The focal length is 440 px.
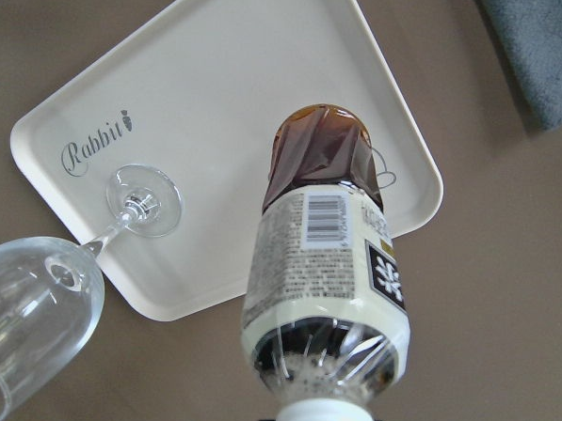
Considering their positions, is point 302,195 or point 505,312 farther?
point 505,312

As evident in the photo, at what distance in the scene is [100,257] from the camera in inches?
16.27

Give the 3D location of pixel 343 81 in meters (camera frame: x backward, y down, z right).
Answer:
(-0.298, -0.089, 0.043)

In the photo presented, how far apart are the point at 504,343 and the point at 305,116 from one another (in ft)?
0.895

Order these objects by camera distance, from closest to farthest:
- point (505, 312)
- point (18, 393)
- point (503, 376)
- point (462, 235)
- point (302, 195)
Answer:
point (302, 195), point (18, 393), point (462, 235), point (505, 312), point (503, 376)

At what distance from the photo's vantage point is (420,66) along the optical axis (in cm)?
28.5

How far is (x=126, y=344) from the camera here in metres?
0.473

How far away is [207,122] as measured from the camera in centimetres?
33.3

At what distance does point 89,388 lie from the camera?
1.717 ft

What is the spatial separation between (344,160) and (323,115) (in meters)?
0.042

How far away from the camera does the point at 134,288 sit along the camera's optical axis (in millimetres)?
426

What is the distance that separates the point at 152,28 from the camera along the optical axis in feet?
1.001

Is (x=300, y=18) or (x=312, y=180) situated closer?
(x=312, y=180)

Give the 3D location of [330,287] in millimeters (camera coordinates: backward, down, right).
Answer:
(-146, 26, 17)

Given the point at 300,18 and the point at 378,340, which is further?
the point at 300,18

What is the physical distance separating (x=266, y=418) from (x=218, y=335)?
120 mm

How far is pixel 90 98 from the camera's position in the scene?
1.131ft

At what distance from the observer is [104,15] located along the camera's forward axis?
1.028 feet

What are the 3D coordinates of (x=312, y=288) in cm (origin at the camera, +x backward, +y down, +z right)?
(-14.7, 2.6, 1.0)

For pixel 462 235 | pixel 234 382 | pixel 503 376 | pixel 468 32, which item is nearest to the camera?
pixel 468 32

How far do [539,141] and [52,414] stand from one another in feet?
2.065

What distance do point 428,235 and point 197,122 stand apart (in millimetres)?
200

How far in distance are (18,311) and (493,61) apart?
1.013ft
